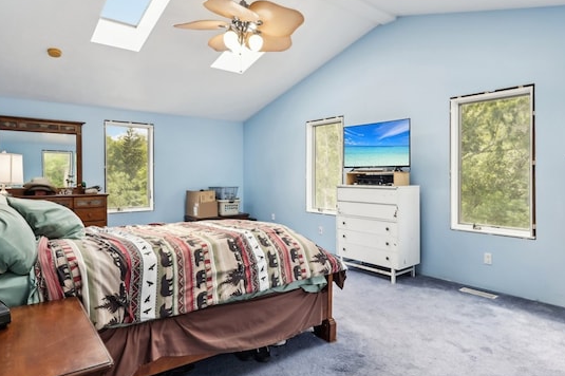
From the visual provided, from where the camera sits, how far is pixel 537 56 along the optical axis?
124 inches

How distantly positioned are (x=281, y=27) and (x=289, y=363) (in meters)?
2.29

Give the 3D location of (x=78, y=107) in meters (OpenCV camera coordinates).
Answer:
(-2.80, -1.11, 4.86)

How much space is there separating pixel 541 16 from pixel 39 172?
569 cm

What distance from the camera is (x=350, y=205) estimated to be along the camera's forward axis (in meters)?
4.15

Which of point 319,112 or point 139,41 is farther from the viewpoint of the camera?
point 319,112

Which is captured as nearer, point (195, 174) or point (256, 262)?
point (256, 262)

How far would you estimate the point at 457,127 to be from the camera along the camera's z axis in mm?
3775

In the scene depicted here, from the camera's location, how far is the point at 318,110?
5.12 metres

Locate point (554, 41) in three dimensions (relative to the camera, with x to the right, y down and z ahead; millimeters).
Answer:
(2304, -1239, 3049)

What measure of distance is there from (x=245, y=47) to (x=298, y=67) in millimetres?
2270

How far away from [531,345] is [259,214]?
435 cm

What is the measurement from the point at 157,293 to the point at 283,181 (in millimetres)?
3984

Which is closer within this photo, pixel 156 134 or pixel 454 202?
pixel 454 202

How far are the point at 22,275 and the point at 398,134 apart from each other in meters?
3.50

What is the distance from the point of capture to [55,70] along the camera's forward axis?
4.03m

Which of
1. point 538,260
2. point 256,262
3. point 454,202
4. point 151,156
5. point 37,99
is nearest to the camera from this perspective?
point 256,262

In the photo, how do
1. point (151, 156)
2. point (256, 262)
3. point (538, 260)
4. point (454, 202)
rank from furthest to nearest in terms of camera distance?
1. point (151, 156)
2. point (454, 202)
3. point (538, 260)
4. point (256, 262)

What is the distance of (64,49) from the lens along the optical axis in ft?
12.2

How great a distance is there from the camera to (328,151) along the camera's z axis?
5135mm

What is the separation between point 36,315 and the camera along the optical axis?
135 centimetres

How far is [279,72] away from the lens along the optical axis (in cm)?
495

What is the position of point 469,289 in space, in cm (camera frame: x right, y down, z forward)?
(180, 98, 355)
